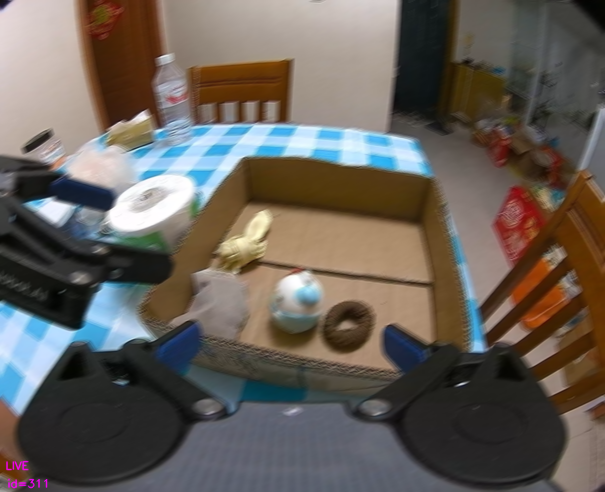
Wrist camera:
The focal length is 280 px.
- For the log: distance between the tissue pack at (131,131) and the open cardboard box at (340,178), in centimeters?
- That's roughly 56.7 centimeters.
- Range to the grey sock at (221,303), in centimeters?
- Somewhere near 24.1 centimeters.
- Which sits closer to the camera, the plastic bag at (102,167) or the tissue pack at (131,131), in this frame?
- Should be the plastic bag.
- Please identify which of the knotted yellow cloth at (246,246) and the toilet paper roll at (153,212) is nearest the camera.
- The toilet paper roll.
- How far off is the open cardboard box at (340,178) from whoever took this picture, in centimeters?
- 34.6 centimeters or so.
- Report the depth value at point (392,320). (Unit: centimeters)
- About 25.7 centimeters from the camera.
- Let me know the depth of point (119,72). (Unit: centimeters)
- Estimated at 162.5 centimeters.
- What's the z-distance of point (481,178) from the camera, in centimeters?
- It's roughly 200.3 centimeters from the lens.
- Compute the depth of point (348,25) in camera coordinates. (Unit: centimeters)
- Estimated at 142.7 centimeters.
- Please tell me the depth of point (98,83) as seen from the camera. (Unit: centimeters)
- Maybe 164.1 centimeters.
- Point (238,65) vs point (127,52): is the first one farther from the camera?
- no
